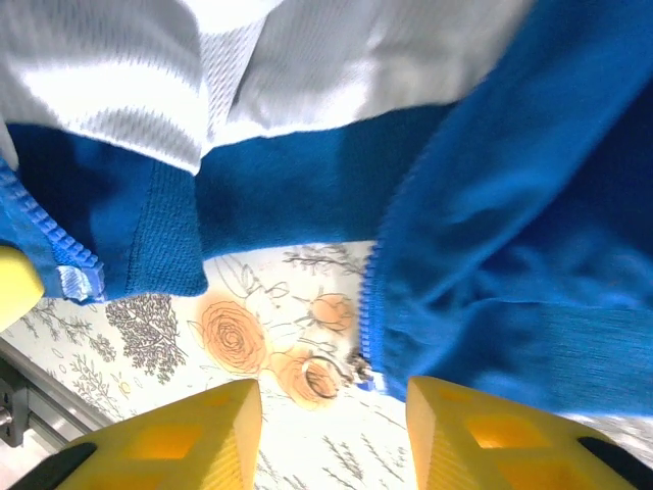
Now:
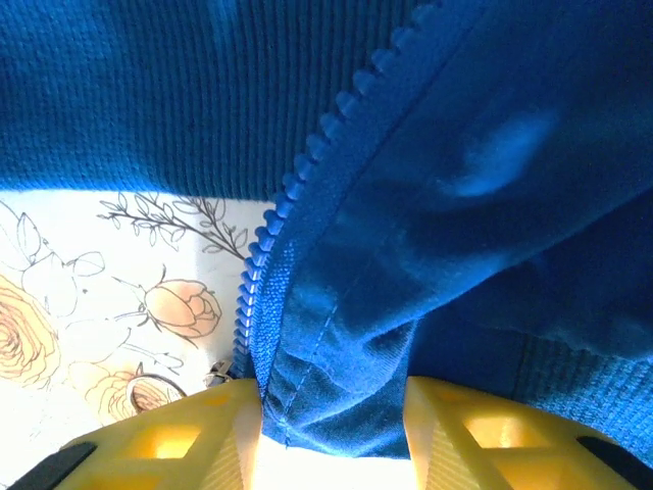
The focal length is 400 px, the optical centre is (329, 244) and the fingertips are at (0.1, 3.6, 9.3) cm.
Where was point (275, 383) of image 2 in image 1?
[386, 354]
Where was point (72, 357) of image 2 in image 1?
[272, 350]
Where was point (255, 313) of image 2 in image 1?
[370, 308]
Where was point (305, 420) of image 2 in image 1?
[407, 375]
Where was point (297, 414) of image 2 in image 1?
[402, 373]
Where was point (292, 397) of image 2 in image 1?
[397, 361]
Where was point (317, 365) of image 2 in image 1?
[408, 332]
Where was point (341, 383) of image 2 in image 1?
[424, 340]
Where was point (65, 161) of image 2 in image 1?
[270, 232]
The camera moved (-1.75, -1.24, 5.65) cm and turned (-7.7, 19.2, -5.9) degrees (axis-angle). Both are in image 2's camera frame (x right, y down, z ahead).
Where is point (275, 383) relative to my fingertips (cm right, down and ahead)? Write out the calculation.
In image 1: (386, 354)
Lens distortion: small
Corrected for the turn = (386, 354) rotated by (7.7, -19.2, 5.9) degrees = (242, 297)
Disparity in y = 297 - 383 = -86 px
Pixels from centre = 297 - 244 = 53 px
Depth = (focal length · move down - pixels from centre · move ahead) / disparity = (400 · (-1.24) - 53 · 5.65) / (-86) = (-496 - 299.45) / (-86) = -795.45 / (-86) = 9.2 cm
Right of the camera = (x - centre x) · depth / focal length = (275 - 329) · 9.2 / 400 = -1.2 cm
Down from the camera = (y - centre y) · depth / focal length = (383 - 244) · 9.2 / 400 = 3.2 cm
From the fingertips = (right, down, depth) - fingertips = (-1.2, 3.2, 9.2) - (0.1, 3.6, 9.3) = (-1.3, -0.4, -0.1) cm
Between the fingers? yes
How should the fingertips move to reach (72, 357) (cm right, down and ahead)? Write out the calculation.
In image 1: (272, 350)
Lens distortion: small
Corrected for the turn = (272, 350) rotated by (7.7, -19.2, 5.9) degrees = (117, 288)
Disparity in y = 288 - 357 = -69 px
Pixels from centre = 288 - 244 = 44 px
Depth = (focal length · move down - pixels from centre · move ahead) / disparity = (400 · (-1.24) - 44 · 5.65) / (-69) = (-496 - 248.6) / (-69) = -744.6 / (-69) = 10.8 cm
Right of the camera = (x - centre x) · depth / focal length = (72 - 329) · 10.8 / 400 = -6.9 cm
Down from the camera = (y - centre y) · depth / focal length = (357 - 244) · 10.8 / 400 = 3.1 cm
From the fingertips = (right, down, depth) - fingertips = (-6.9, 3.1, 10.8) - (0.1, 3.6, 9.3) = (-7.0, -0.5, 1.5) cm
Between the fingers? no
